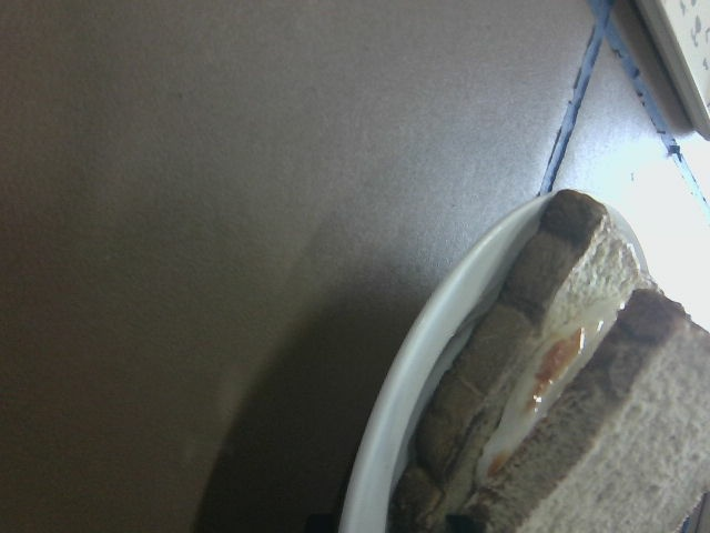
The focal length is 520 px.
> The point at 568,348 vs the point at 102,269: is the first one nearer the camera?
No
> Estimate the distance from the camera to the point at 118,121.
About 0.110 metres
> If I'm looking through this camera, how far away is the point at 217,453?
About 0.137 metres
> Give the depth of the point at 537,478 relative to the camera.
About 0.128 metres
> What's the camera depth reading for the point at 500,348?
About 0.148 metres
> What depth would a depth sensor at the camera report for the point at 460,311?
About 0.146 metres
